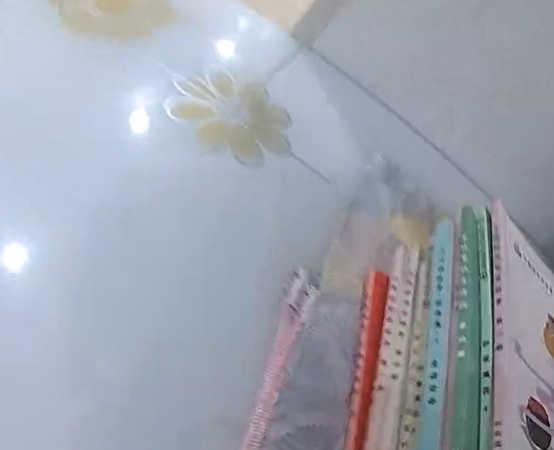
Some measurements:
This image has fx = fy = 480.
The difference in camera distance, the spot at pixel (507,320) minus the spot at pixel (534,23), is -3.9 inches.
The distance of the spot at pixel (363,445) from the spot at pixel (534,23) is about 11.1 inches.
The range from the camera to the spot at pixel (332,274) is 9.2 inches.
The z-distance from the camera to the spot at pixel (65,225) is 7.2 inches.
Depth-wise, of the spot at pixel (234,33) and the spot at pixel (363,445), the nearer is the spot at pixel (363,445).
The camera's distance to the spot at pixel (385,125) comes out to 13.5 inches.
